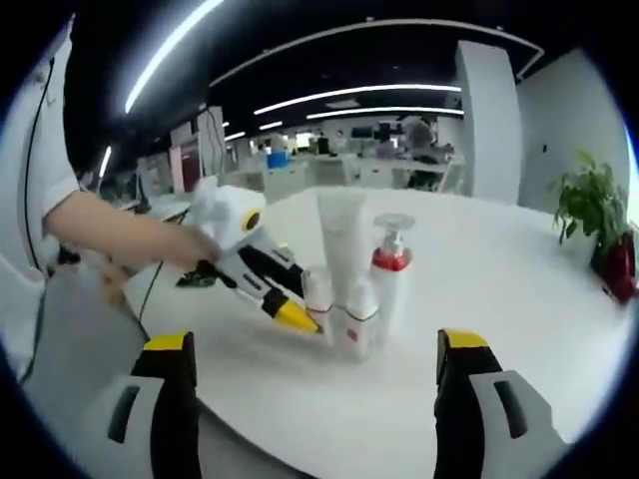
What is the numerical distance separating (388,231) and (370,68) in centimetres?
447.8

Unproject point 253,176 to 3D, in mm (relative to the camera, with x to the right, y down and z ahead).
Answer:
(-1047, -1075, 3305)

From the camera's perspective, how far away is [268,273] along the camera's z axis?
26.8 centimetres

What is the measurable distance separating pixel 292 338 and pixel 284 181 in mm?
2840

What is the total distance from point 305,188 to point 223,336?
2644 mm

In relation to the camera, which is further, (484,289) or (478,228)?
(478,228)

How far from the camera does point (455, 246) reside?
46.0 centimetres

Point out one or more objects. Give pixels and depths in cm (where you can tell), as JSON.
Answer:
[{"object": "pump bottle", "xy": [389, 274], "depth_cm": 20.7}, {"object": "tube", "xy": [342, 239], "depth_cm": 24.3}, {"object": "potted plant", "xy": [584, 214]}, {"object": "small bottle", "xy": [360, 325], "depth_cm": 20.0}]

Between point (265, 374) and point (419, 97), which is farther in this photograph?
point (419, 97)

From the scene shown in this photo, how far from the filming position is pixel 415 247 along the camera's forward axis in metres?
0.48

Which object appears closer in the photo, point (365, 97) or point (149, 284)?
point (149, 284)

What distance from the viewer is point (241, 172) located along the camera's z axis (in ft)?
11.11

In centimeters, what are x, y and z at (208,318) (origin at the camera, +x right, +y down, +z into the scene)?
(-19.1, 13.9, 32.2)

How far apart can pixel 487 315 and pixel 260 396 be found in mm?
356

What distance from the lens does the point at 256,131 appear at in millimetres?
4696

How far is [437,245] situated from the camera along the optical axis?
47.8cm

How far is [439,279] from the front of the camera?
1.170 ft

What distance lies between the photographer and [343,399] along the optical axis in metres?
0.18
